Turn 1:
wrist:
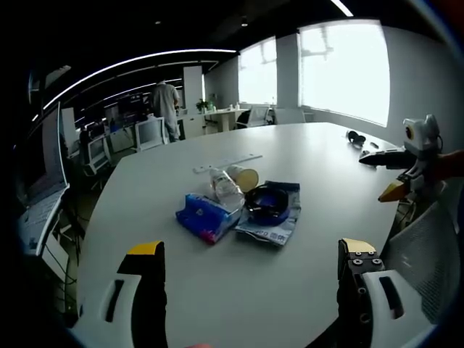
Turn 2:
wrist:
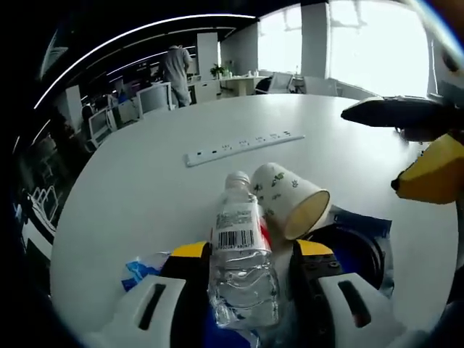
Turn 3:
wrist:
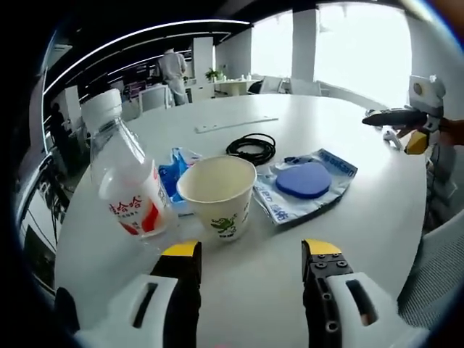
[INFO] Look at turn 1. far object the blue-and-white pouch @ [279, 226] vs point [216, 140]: Point [216, 140].
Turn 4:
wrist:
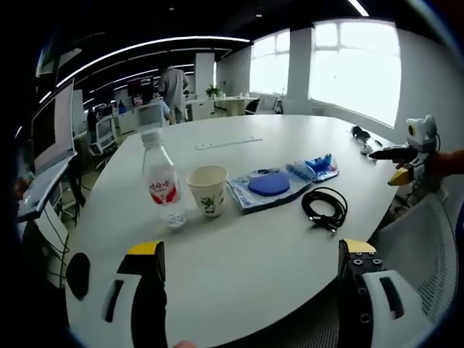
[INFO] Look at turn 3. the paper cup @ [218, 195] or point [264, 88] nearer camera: The paper cup @ [218, 195].
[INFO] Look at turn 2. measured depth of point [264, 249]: 11 cm.
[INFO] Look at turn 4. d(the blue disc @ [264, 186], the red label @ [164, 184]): 23 cm.
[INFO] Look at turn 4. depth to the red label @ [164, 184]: 21 cm.
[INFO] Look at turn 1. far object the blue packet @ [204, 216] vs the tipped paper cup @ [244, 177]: The tipped paper cup.
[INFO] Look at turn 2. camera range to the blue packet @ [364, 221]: 15 cm.
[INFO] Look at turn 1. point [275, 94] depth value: 313 cm.
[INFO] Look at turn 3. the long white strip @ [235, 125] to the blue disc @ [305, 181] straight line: 32 cm.
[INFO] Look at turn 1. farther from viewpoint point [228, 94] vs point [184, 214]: Point [228, 94].
